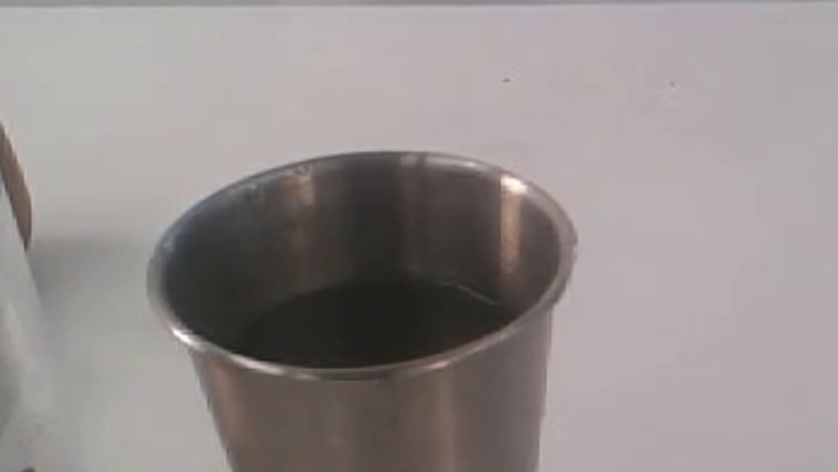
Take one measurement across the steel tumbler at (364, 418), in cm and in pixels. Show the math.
Actual size ≈ 7.2 cm
Opposite edges: (232, 471), (550, 345)
Size in pixels = √((550 − 232)² + (471 − 345)²) = 342 px
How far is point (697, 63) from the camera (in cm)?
62.0
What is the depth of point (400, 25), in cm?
68.6
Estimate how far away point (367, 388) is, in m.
0.21
